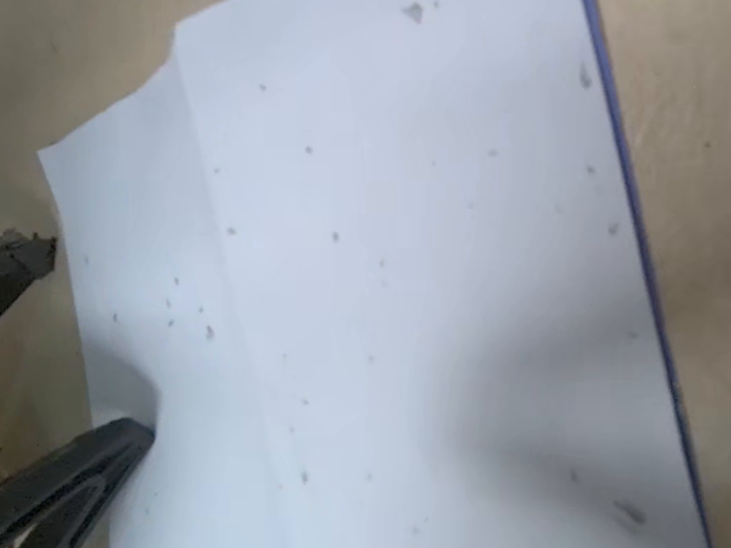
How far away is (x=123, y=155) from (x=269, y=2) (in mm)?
66

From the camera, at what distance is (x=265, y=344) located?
0.16m

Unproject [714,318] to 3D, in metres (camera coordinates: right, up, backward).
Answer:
(0.049, -0.006, -0.091)

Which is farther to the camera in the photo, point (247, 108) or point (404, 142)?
point (247, 108)

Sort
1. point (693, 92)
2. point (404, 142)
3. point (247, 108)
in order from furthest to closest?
point (247, 108), point (404, 142), point (693, 92)

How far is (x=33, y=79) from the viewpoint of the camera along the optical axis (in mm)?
229

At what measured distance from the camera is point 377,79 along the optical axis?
131 mm

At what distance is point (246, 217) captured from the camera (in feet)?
0.54

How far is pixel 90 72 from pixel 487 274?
13.4 centimetres

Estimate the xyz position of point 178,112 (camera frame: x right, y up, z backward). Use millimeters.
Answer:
(-41, 36, -178)

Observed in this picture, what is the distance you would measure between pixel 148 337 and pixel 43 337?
0.195 feet

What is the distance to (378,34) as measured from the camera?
0.13 meters

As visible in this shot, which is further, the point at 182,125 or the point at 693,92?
the point at 182,125

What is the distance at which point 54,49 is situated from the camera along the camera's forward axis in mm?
218

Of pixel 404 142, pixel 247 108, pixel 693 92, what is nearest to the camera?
pixel 693 92

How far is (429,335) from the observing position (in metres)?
0.13

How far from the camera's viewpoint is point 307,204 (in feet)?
0.49

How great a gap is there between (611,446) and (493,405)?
2.3cm

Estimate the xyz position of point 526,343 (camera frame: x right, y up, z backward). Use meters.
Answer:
(0.027, -0.011, -0.114)

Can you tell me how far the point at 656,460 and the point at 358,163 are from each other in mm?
73

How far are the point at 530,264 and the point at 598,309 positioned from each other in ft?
0.04

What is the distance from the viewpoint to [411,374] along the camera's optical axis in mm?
133
